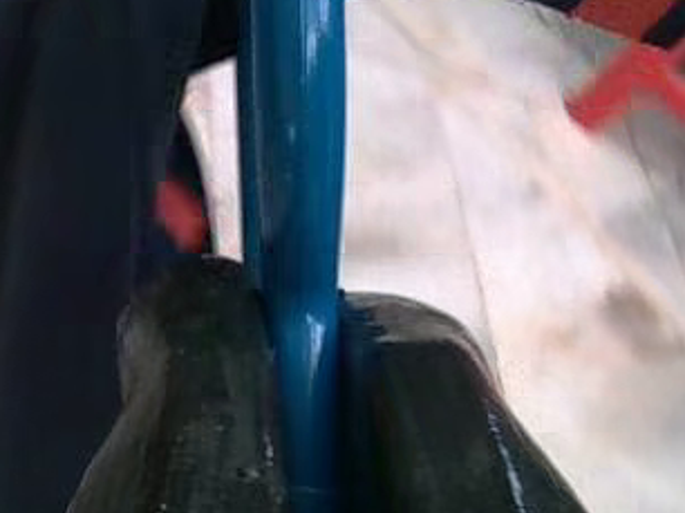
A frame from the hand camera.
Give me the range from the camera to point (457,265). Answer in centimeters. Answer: 110.7 centimeters
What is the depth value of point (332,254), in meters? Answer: 0.085 meters
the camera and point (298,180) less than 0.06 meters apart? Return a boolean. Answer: false
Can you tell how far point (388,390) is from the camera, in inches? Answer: 2.8 inches
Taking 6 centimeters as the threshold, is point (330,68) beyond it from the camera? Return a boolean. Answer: true
